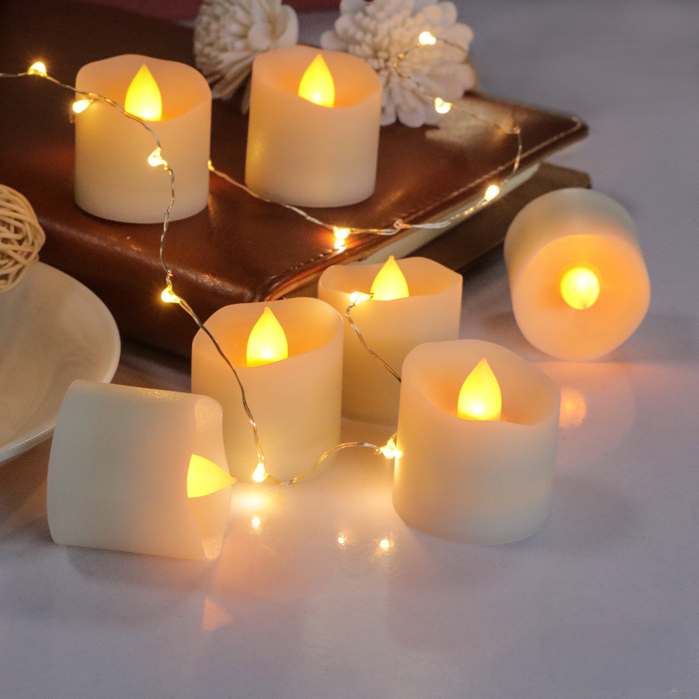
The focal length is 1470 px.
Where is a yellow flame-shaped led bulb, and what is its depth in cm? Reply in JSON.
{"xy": [266, 341], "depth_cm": 36.1}
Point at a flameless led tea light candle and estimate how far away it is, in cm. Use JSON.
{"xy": [475, 443], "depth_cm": 33.5}
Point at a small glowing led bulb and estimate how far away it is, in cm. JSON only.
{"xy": [480, 395], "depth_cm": 34.4}
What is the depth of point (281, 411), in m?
0.36
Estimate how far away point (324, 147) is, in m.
0.43
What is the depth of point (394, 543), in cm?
35.1
